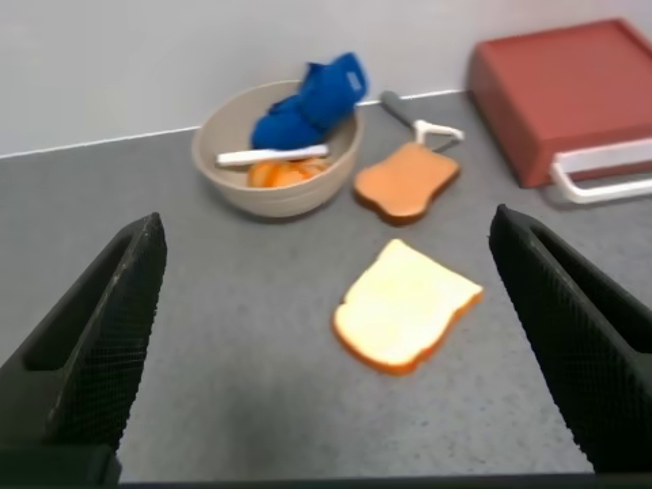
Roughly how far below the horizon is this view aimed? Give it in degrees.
About 52°
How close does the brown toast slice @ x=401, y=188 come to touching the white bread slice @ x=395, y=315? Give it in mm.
About 32 millimetres
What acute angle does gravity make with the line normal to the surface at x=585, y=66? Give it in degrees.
About 0°
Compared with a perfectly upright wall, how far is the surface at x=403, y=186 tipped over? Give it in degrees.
About 88°
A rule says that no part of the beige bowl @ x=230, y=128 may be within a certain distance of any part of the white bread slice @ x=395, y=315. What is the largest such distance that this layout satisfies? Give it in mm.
About 76 millimetres
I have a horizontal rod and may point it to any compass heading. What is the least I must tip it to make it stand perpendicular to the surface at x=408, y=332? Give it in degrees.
About 89°
